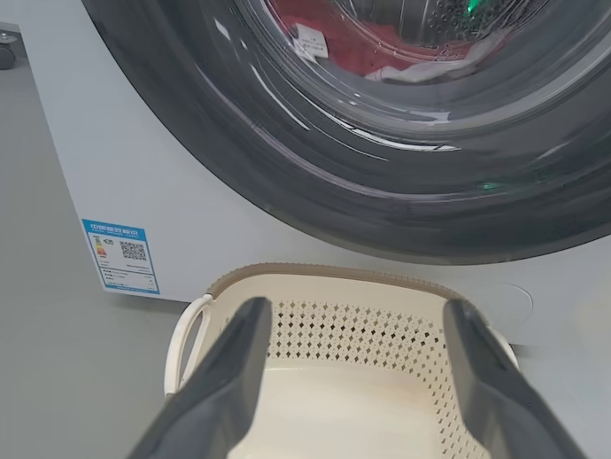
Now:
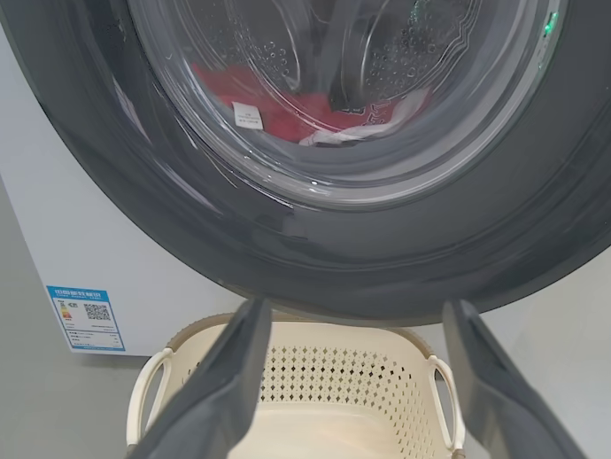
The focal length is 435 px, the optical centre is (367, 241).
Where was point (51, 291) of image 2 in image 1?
[87, 225]
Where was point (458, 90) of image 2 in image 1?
[552, 31]
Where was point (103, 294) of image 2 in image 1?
[140, 232]
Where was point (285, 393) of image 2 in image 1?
[321, 352]
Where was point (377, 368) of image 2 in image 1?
[421, 333]
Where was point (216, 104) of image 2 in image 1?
[277, 27]
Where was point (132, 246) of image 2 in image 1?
[174, 184]
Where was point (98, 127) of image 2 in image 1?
[148, 42]
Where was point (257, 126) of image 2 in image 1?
[322, 53]
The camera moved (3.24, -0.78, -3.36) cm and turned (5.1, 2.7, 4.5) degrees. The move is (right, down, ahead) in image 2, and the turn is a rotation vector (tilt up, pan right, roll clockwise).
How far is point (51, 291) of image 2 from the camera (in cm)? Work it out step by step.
In image 1: (87, 225)
Lens distortion: too large to triangulate
Estimated depth ~ 42.3 cm
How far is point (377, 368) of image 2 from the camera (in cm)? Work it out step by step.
In image 1: (421, 333)
Lens distortion: small
With the camera's turn undone = (421, 333) rotated by (-5.1, -2.7, -4.5) degrees = (410, 370)
Parallax in x = 410 - 377 = 33 px
Pixels from centre = 410 - 367 = 43 px
Depth = (focal length * move right - pixels from centre * move ahead) / parallax = (435 * 3.24 - 43 * (-3.36)) / 33 = (1409.4 - (-144.48)) / 33 = 1553.88 / 33 = 47.1 cm
